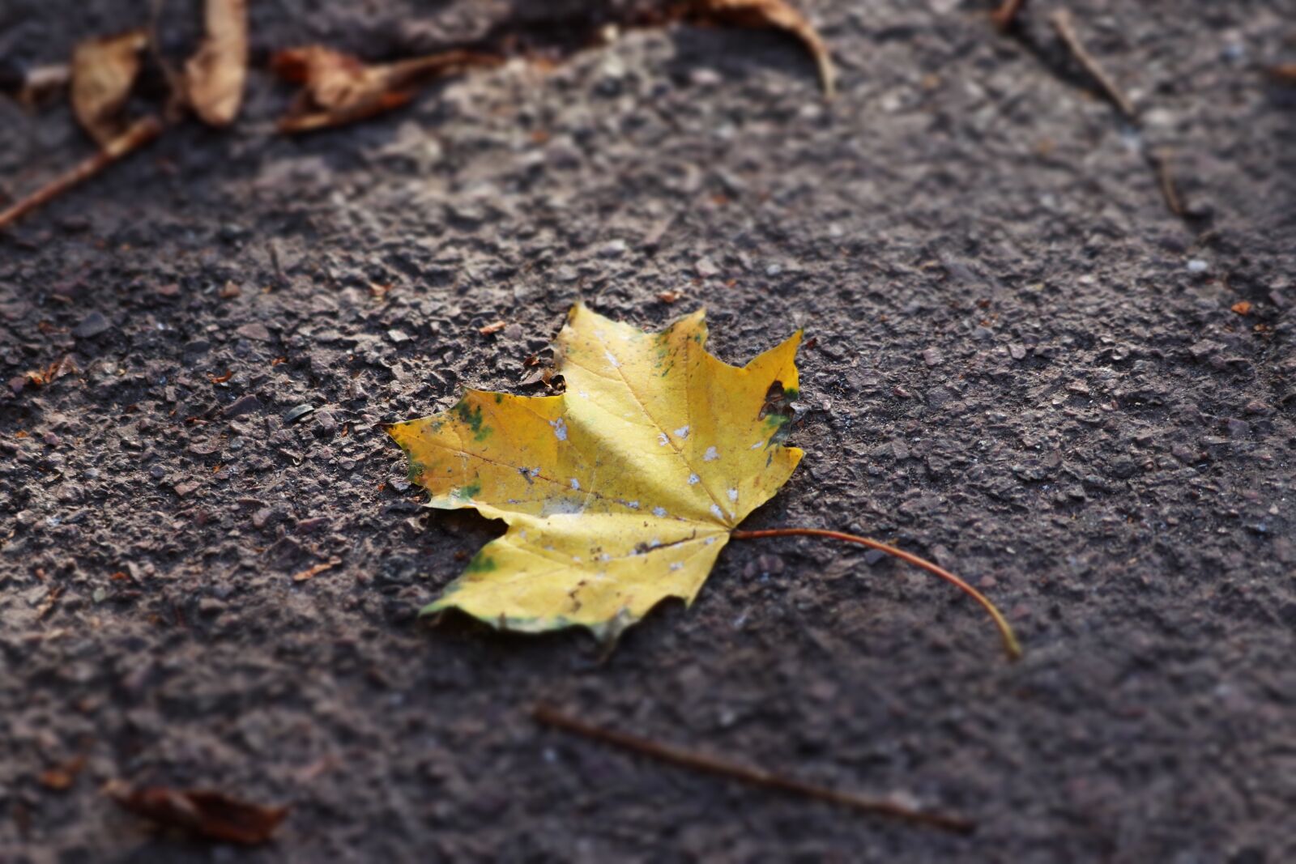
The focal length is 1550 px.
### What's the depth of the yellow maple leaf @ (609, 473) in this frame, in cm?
Around 37.1 centimeters

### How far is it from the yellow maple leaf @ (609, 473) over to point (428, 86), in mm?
Around 190 millimeters

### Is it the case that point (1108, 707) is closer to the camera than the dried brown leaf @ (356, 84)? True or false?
True

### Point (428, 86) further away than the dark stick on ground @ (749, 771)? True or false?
True

